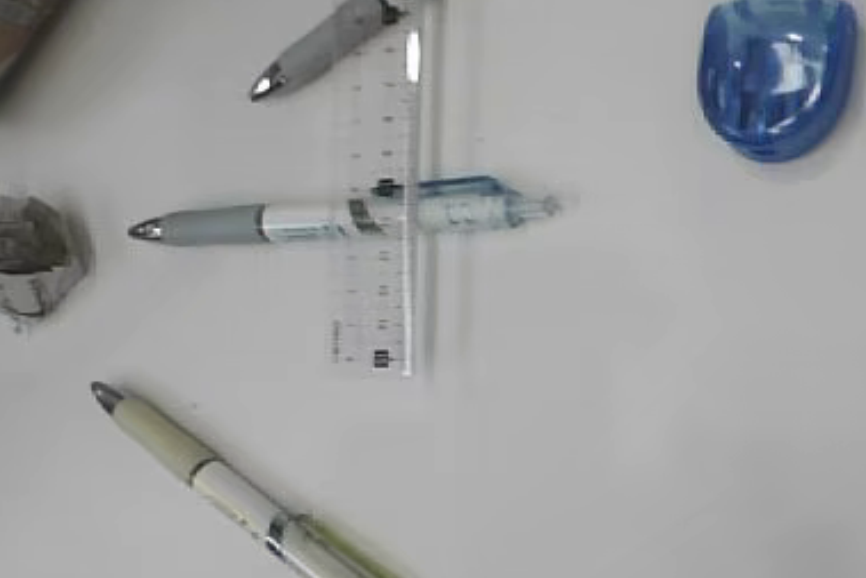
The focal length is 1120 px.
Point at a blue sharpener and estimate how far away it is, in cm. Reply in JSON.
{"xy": [775, 71], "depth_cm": 27.6}
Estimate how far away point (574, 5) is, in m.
0.316
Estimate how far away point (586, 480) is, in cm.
31.0
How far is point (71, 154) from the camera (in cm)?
38.6
